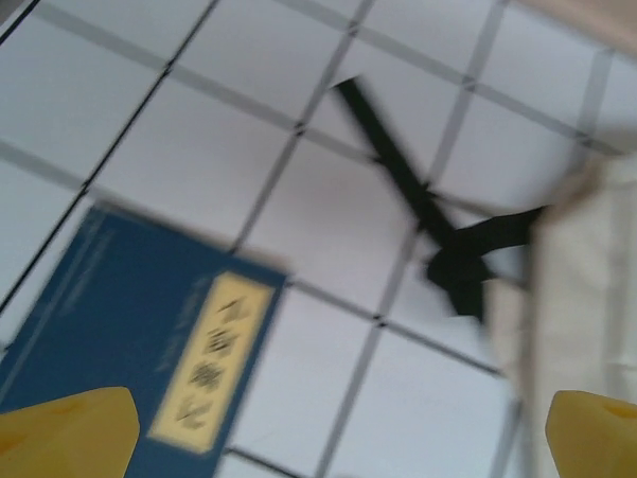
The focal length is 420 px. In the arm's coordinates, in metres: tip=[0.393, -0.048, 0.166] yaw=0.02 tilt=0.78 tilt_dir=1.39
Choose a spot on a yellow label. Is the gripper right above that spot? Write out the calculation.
Yellow label: pixel (189, 418)
Going straight down, the gripper lands at: (287, 395)
Error right in the image ≈ -0.053 m
Error up in the image ≈ -0.011 m
Image right, in the arm's axes = (cos(yaw), sin(yaw)) = (cos(0.02), sin(0.02)) = (1.000, 0.020)
Image up, in the arm's axes = (-sin(yaw), cos(yaw)) = (-0.020, 1.000)
Move = error right × image right + error up × image up = -0.053 × (1.000, 0.020) + (-0.011) × (-0.020, 1.000) = (-0.053, -0.012) m
New position = tip + move = (0.393, -0.048) + (-0.053, -0.012) = (0.340, -0.060) m
Length of the move = √((-0.053)² + (-0.012)²) = 0.054 m
Lined up (within 0.02 m)? 0.054 ≥ 0.02, so no
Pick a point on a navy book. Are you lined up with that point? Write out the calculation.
Navy book: pixel (146, 310)
Going straight down, the gripper lands at: (287, 395)
Error right in the image ≈ -0.081 m
Error up in the image ≈ 0.046 m
Image right, in the arm's axes = (cos(yaw), sin(yaw)) = (cos(0.02), sin(0.02)) = (1.000, 0.020)
Image up, in the arm's axes = (-sin(yaw), cos(yaw)) = (-0.020, 1.000)
Move = error right × image right + error up × image up = -0.081 × (1.000, 0.020) + 0.046 × (-0.020, 1.000) = (-0.082, 0.044) m
New position = tip + move = (0.393, -0.048) + (-0.082, 0.044) = (0.311, -0.004) m
Length of the move = √((-0.082)² + 0.044²) = 0.093 m
Lined up (within 0.02 m)? 0.093 ≥ 0.02, so no
